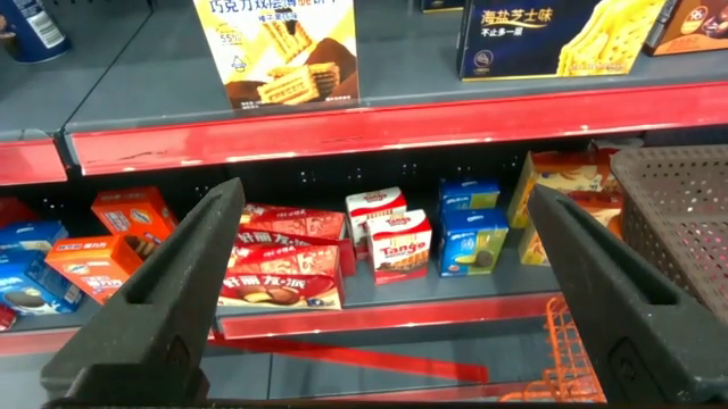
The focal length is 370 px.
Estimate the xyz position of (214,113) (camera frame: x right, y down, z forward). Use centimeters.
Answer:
(-13.6, -8.3, 33.6)

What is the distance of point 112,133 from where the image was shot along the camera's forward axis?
335 mm

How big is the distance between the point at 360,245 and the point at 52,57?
18.96 inches

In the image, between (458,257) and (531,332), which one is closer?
(458,257)

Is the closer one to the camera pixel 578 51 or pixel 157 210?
pixel 578 51

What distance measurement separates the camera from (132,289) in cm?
7.7

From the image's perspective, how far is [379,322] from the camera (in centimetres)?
65.3

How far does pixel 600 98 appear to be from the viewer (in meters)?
0.339

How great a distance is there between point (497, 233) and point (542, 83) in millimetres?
284

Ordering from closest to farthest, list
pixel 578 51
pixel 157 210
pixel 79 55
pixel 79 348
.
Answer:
pixel 79 348 < pixel 578 51 < pixel 79 55 < pixel 157 210

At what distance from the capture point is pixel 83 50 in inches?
17.46

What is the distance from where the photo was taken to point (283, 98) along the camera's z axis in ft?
1.041

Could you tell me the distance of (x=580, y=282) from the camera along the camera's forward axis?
0.095 meters

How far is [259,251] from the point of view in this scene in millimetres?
580

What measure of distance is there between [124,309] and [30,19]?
0.506 m

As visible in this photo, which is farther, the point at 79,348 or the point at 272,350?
the point at 272,350

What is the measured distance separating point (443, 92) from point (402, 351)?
778 millimetres

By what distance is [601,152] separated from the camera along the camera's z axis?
2.100ft

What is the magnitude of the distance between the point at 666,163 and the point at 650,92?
0.274 feet

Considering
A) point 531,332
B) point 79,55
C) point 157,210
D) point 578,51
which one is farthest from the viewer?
point 531,332

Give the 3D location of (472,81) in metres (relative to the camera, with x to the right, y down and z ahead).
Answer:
(0.100, -0.116, 0.348)

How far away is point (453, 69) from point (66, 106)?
15.01 inches

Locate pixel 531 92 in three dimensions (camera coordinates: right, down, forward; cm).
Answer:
(15.2, -10.3, 34.1)
